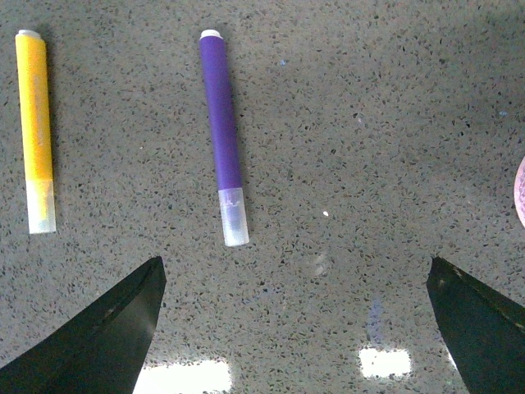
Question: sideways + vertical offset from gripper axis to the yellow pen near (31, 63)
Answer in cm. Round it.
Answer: Left by 16 cm, up by 4 cm.

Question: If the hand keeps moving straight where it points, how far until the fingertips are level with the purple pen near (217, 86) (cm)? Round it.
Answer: 13 cm.

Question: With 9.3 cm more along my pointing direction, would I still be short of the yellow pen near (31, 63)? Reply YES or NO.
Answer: YES.

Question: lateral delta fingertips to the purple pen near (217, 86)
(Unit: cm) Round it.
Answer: Left by 4 cm.

